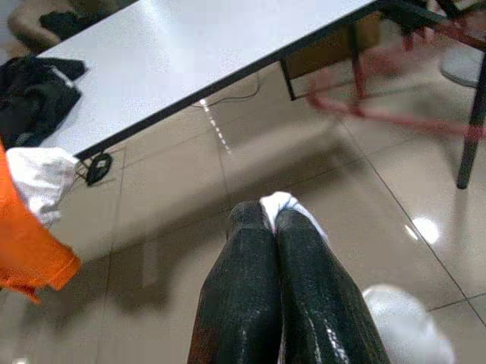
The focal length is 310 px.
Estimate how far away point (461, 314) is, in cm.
72.3
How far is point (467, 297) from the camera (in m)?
0.739
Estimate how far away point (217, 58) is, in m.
0.471
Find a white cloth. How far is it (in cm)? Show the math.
Location: (42, 172)
Endpoints: (40, 222), (42, 148)
Apparent size = √((42 - 40)² + (222 - 148)²) = 74 px
True size ≈ 11.2 cm
Distance = focal length × true size / apparent size = 310 × 11.2 / 74 = 46.9 cm
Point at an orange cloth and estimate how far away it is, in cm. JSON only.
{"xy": [36, 261], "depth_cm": 47.7}
